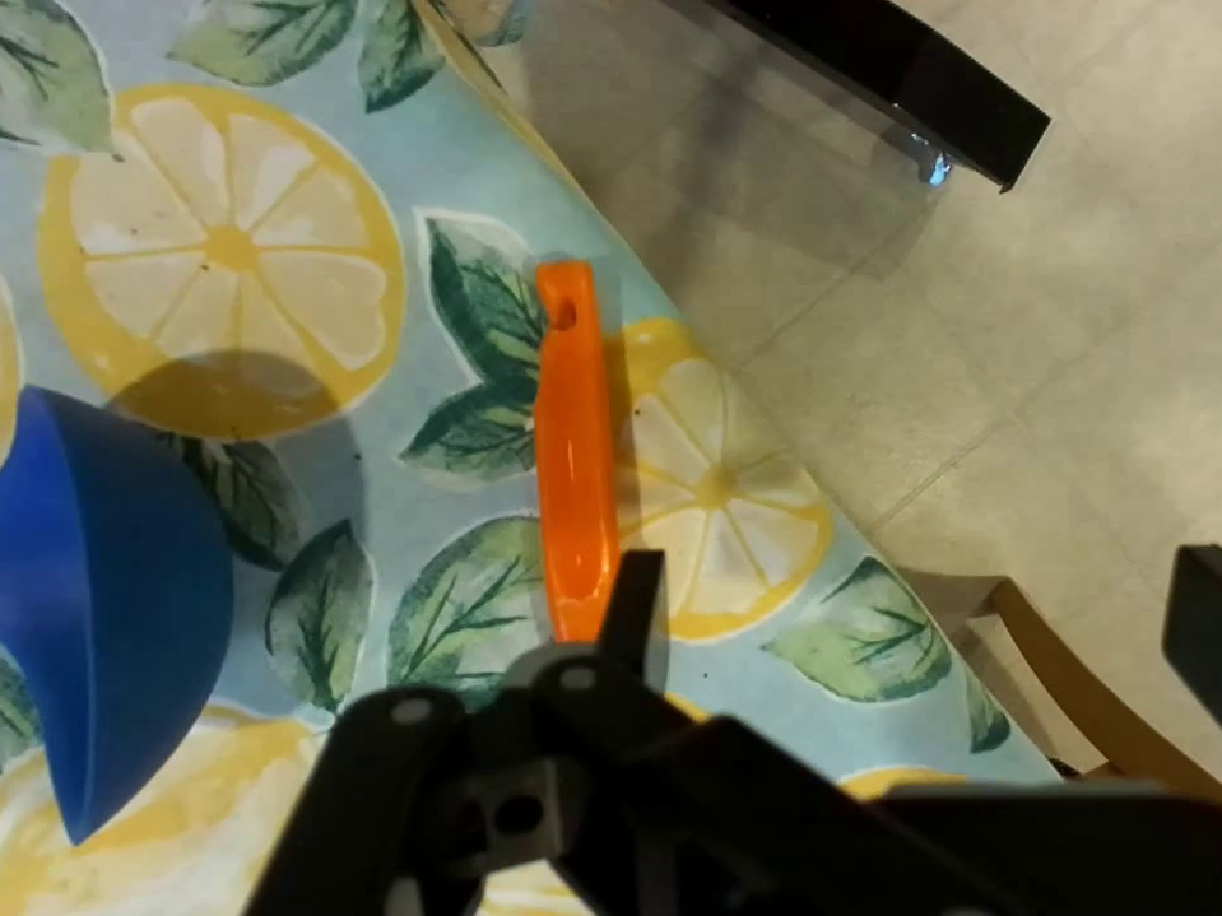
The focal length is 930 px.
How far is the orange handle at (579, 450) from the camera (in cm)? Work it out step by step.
Actual size ≈ 1.7 cm
Edges: (536, 453), (612, 448)
Size in the image = √((612 - 536)² + (453 - 448)²) = 76 px
Depth = focal length × actual size / size in the image = 930 × 1.7 / 76 = 20.8 cm
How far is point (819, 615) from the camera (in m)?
0.229
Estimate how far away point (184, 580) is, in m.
0.173
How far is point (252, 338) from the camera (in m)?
0.209
